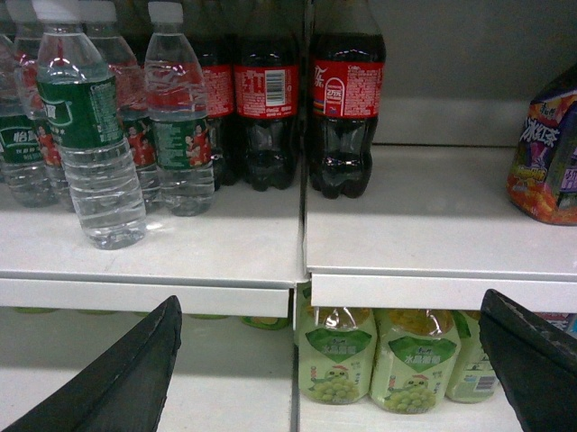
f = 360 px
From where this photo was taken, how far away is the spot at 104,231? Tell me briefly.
That's 360mm.

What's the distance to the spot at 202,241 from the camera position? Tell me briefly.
The depth is 392mm.

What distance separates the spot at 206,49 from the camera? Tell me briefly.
The depth is 404mm.

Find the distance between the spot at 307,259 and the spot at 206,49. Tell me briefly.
264mm

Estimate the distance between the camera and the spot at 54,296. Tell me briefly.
345mm.

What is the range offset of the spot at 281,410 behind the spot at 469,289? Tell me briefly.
Something like 157mm.

